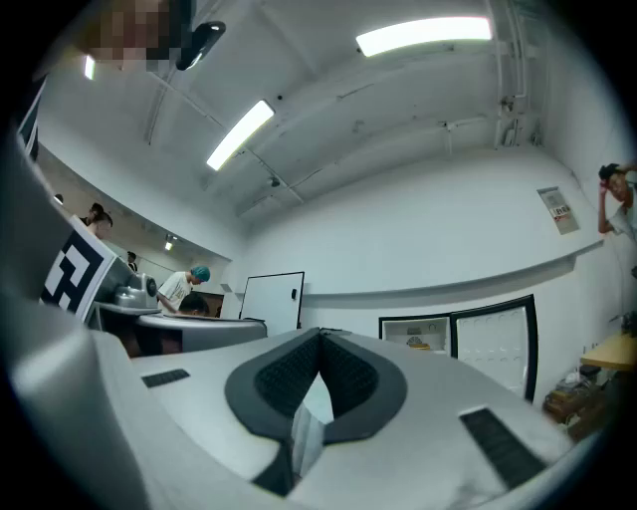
the spot at pixel (393, 315) depth: 1.3 meters
line length the spot at pixel (244, 274) to the spot at pixel (206, 219): 1.4 meters
the spot at pixel (331, 285) camera depth: 1.6 meters
the spot at pixel (455, 203) depth value: 1.2 meters
the spot at pixel (270, 231) depth from viewpoint: 2.9 meters
foreground pick, the spot at pixel (244, 274) vs the spot at pixel (335, 141): The spot at pixel (335, 141)
